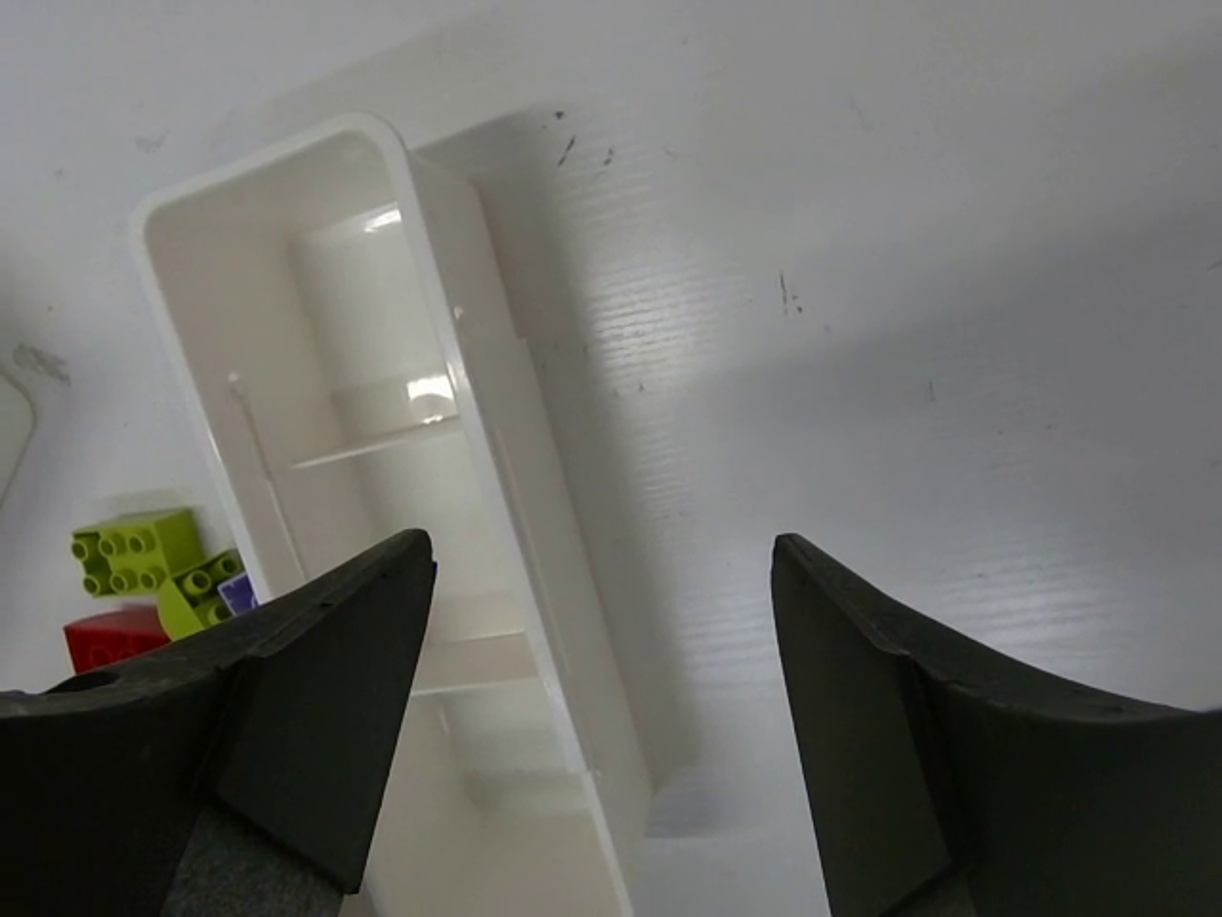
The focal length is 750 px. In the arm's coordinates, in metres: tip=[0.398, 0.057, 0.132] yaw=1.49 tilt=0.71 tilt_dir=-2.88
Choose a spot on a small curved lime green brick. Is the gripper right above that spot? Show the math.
Small curved lime green brick: pixel (128, 554)
Going straight down, the gripper lands at: (705, 441)
Offset right in the picture ≈ -0.240 m
Offset up in the picture ≈ -0.059 m
Picture right, in the arm's axes = (cos(yaw), sin(yaw)) = (cos(1.49), sin(1.49)) = (0.081, 0.997)
Picture up, in the arm's axes = (-sin(yaw), cos(yaw)) = (-0.997, 0.081)
Move = offset right × picture right + offset up × picture up = -0.240 × (0.081, 0.997) + (-0.059) × (-0.997, 0.081) = (0.039, -0.244) m
New position = tip + move = (0.398, 0.057) + (0.039, -0.244) = (0.437, -0.187) m
Length of the move = √(0.039² + (-0.244)²) = 0.247 m
Lined up (within 0.02 m)? 0.247 ≥ 0.02, so no
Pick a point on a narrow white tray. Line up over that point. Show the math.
Narrow white tray: pixel (319, 272)
Going straight down, the gripper lands at: (705, 441)
Offset right in the picture ≈ -0.143 m
Offset up in the picture ≈ 0.057 m
Picture right, in the arm's axes = (cos(yaw), sin(yaw)) = (cos(1.49), sin(1.49)) = (0.081, 0.997)
Picture up, in the arm's axes = (-sin(yaw), cos(yaw)) = (-0.997, 0.081)
Move = offset right × picture right + offset up × picture up = -0.143 × (0.081, 0.997) + 0.057 × (-0.997, 0.081) = (-0.068, -0.138) m
New position = tip + move = (0.398, 0.057) + (-0.068, -0.138) = (0.330, -0.081) m
Length of the move = √((-0.068)² + (-0.138)²) = 0.154 m
Lined up to begin with (within 0.02 m)? 0.154 ≥ 0.02, so no
